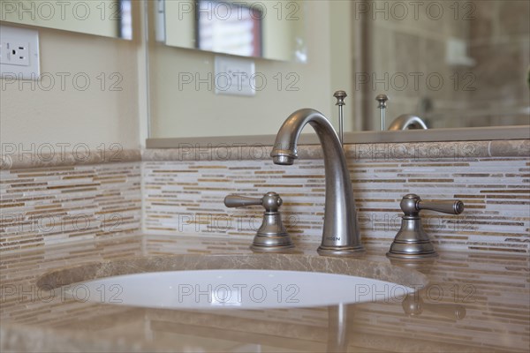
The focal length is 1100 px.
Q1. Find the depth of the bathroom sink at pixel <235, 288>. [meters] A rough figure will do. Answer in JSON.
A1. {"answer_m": 1.39}

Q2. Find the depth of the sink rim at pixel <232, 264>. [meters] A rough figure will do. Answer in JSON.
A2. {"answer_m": 1.40}

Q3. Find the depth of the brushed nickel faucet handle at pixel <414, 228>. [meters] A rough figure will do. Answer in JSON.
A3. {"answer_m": 1.35}

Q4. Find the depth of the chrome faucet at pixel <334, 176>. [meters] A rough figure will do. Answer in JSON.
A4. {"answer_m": 1.37}

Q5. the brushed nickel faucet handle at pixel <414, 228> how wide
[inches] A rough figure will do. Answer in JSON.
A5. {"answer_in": 3}

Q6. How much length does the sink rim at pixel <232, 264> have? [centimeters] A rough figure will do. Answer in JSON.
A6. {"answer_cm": 48}

